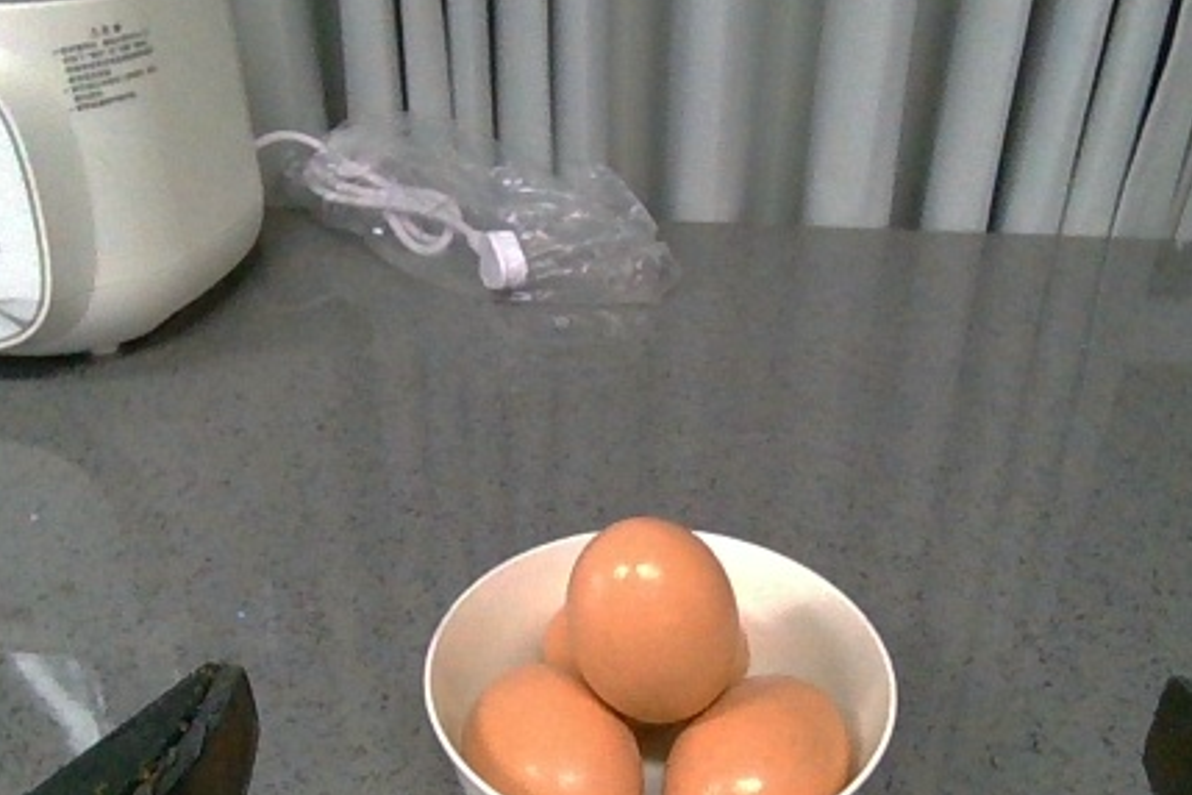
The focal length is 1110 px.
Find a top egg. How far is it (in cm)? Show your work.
Pixel: (651, 596)
Edge pixels: (644, 517), (661, 722)
Apparent size = √((661 − 644)² + (722 − 517)²) = 206 px
Actual size ≈ 5.0 cm
Depth = focal length × actual size / apparent size = 1110 × 5.0 / 206 = 26.9 cm
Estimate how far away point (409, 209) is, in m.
0.665
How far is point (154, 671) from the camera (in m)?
0.349
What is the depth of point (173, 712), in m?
0.089
